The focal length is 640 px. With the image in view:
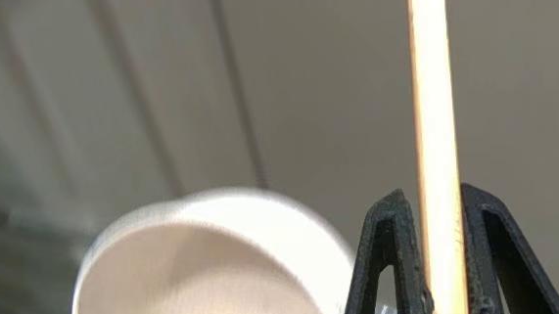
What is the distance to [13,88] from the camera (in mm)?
357

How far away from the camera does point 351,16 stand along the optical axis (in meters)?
0.313

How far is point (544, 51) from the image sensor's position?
276 mm

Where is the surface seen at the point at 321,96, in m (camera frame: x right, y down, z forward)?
(0.024, -0.032, 0.355)

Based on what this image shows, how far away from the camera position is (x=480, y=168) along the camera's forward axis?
33.6cm

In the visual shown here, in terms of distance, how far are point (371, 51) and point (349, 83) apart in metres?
0.026

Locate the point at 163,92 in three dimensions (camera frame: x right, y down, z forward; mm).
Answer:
(-68, -37, 413)

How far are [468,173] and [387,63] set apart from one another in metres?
0.077

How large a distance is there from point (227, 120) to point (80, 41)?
0.087 metres

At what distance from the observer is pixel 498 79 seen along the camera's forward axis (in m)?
0.296

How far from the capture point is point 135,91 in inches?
16.42

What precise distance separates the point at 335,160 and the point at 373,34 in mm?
94

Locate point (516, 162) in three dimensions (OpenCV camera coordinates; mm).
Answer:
(123, 2, 323)

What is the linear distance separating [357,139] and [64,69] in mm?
161

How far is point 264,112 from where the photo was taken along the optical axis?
38.5cm

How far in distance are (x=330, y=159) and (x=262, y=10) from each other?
3.79 inches

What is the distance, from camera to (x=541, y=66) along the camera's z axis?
0.281 m

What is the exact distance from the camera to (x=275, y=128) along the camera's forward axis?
1.278 ft
